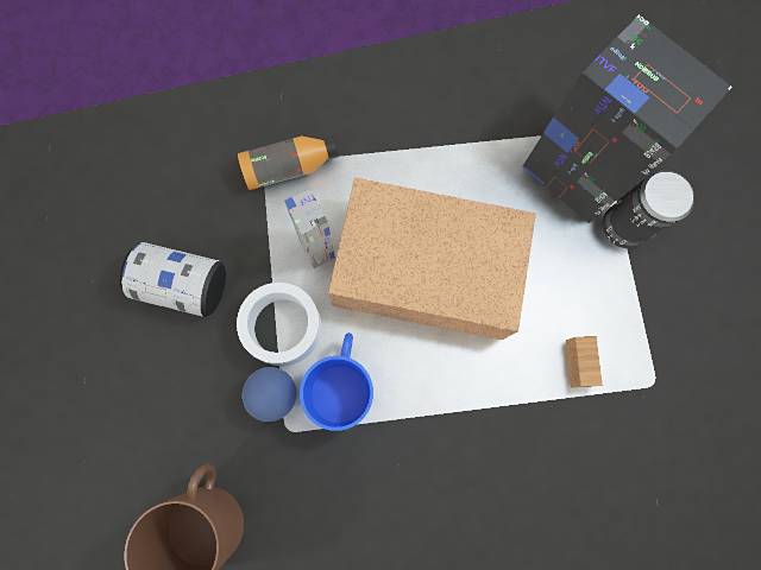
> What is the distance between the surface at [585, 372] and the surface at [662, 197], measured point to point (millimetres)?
232 mm.
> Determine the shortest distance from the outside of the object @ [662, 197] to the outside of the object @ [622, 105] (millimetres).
6 mm.
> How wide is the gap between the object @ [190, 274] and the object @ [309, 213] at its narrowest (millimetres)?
103 mm.
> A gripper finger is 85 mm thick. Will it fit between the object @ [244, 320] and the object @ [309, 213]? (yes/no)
No.
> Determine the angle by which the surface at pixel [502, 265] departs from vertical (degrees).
90 degrees.
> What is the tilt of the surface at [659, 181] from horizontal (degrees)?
1 degree.
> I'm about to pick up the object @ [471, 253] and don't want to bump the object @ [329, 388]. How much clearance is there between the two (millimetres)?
36 mm.
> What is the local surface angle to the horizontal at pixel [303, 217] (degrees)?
0 degrees.
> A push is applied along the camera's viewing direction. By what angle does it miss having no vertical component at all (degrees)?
77 degrees.
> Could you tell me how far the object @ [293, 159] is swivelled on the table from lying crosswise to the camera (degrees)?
17 degrees.
